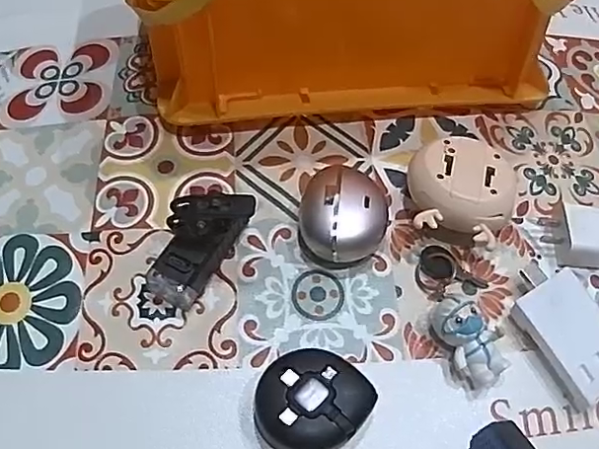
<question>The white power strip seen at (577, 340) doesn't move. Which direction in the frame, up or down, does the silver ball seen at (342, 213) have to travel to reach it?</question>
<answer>Down</answer>
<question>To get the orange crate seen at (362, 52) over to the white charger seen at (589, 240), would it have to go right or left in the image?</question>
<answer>Right</answer>
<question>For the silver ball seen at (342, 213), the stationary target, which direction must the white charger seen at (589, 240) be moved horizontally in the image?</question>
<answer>Left</answer>
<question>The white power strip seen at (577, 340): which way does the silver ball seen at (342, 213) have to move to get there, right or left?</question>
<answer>Right</answer>
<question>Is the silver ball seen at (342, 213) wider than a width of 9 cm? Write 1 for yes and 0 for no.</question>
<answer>0</answer>
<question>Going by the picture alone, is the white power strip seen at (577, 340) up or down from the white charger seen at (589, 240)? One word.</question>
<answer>Down</answer>
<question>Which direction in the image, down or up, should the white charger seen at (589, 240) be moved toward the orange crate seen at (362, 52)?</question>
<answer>Up</answer>
